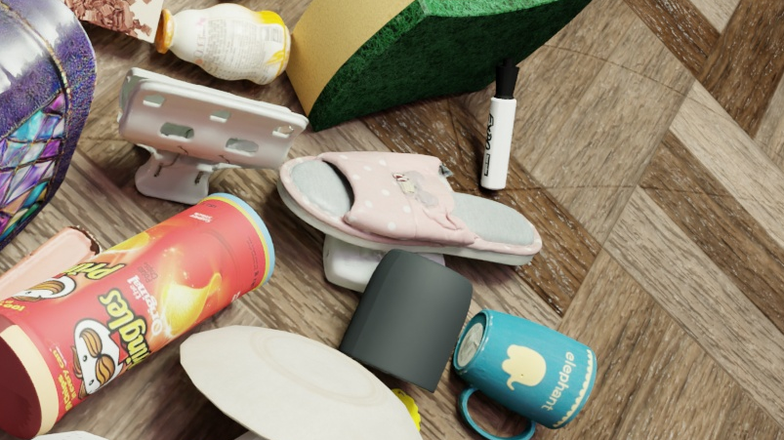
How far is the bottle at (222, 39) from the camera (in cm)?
75.7
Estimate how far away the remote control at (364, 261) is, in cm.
78.6
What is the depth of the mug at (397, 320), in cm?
74.2
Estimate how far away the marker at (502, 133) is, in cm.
86.8
